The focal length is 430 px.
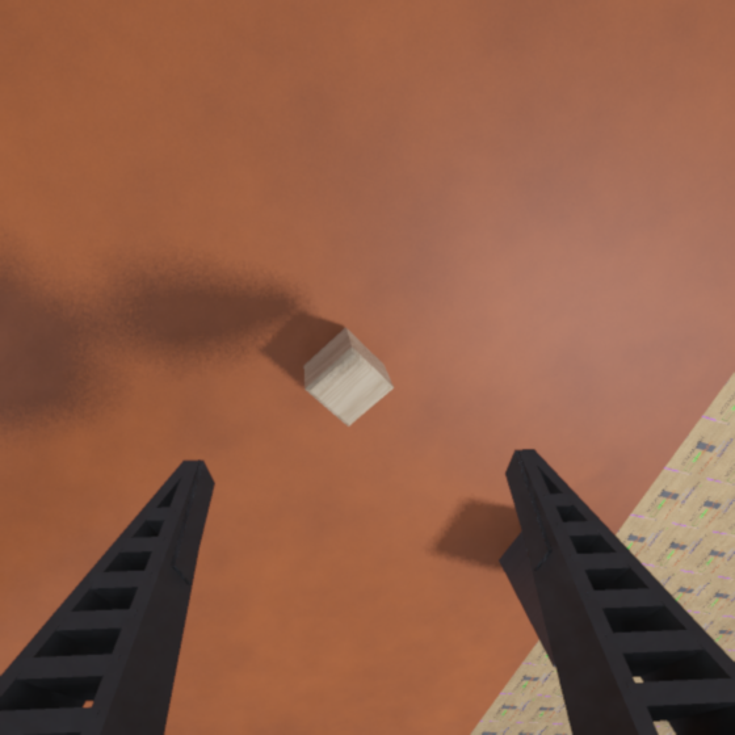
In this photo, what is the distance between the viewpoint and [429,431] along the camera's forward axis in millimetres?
219

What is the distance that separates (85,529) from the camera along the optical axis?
213 millimetres

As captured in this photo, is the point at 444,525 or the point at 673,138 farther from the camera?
the point at 444,525

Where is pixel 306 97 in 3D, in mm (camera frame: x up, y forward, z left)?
(96, 151, 22)

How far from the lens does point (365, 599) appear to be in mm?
265

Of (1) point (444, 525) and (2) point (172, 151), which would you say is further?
(1) point (444, 525)

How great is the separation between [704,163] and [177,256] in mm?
223

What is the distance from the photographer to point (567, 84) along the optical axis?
0.161 m

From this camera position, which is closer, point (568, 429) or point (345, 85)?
point (345, 85)

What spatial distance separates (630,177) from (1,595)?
364 millimetres

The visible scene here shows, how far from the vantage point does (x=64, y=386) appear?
0.182 meters

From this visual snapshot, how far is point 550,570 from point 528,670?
6.652ft

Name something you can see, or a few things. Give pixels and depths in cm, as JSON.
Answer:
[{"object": "cube", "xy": [347, 377], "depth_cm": 17.0}]

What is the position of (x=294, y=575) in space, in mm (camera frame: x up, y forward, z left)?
(-121, 248, 42)

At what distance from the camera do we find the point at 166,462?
204 mm

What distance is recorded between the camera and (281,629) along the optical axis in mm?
265

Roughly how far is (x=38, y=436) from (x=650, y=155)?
0.949 feet

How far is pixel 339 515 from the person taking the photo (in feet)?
0.766
